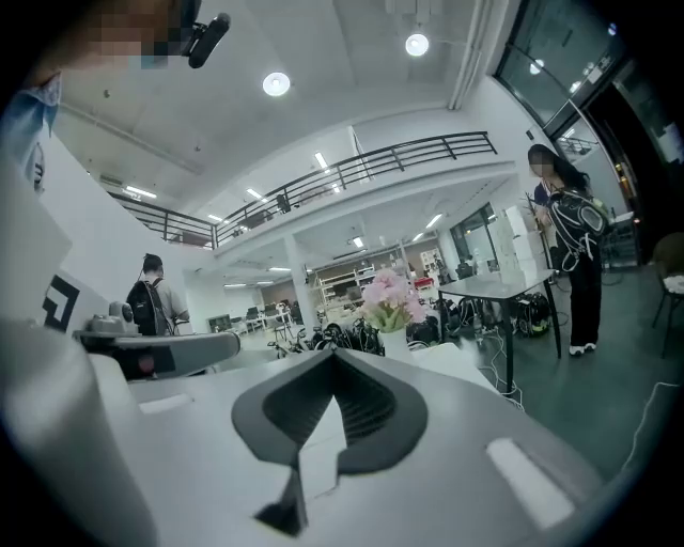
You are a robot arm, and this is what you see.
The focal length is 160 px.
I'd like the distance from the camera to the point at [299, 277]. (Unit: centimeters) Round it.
309 cm
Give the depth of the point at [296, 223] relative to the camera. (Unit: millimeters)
3173 mm
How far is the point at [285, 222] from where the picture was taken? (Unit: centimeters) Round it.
318 cm
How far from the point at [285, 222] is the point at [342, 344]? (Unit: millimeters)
2552 mm
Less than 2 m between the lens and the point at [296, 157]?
no
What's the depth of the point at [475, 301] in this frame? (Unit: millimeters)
1821 mm
